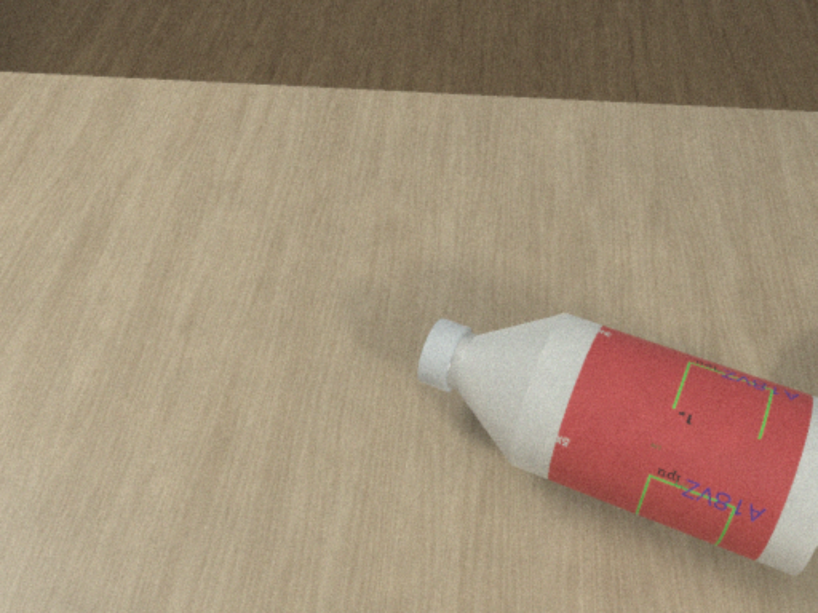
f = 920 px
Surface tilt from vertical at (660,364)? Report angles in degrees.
79°
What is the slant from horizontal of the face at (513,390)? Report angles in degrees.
53°
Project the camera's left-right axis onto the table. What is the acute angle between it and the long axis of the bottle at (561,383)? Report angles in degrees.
26°
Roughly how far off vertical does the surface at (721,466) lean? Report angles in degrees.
46°
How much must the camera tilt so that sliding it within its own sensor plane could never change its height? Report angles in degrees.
42°
